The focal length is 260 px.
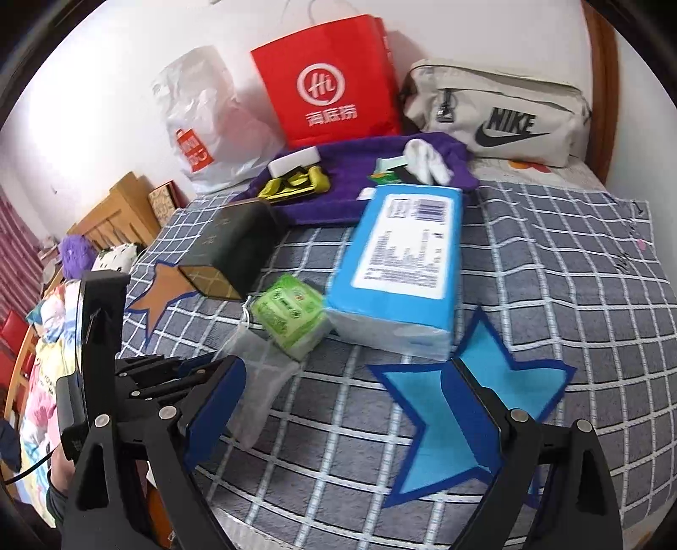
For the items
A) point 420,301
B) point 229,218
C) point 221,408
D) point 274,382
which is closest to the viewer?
point 221,408

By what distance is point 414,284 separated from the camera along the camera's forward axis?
0.17 metres

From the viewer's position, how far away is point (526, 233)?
0.23 meters

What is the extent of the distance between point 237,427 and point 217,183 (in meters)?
0.51

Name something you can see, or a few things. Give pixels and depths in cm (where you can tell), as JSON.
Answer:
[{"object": "mesh bag", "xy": [262, 368]}, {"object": "blue pack", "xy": [402, 270], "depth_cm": 17.9}]

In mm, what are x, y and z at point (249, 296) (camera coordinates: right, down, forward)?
(-107, 10, 282)

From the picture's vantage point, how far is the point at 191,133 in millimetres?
372

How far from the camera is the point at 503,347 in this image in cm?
17.8

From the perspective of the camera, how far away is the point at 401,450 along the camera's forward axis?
0.504 ft

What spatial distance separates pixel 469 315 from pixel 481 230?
11.6cm

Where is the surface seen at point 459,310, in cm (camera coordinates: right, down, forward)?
(10.0, 1.9, 21.0)

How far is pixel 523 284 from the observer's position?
197 millimetres

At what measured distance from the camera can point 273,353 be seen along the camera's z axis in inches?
9.00

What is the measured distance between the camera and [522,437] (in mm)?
55

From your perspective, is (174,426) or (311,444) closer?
(174,426)

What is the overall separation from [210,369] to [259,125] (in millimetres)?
476

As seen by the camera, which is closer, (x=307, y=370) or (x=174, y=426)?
(x=174, y=426)

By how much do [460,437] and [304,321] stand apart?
0.15 meters
